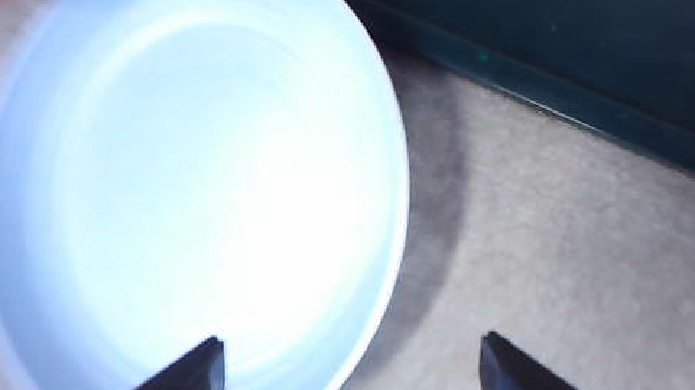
(1) how far forward must the claw go to be level with the plate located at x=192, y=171
(Unit: millimeters) A rough figure will do. Just the number.
Solution: 153
(2) Which way, and how far, should the hand shift sideways to be centered on the plate in millimeters? A rough figure will do. Just the number. Positive means right.
Solution: -66
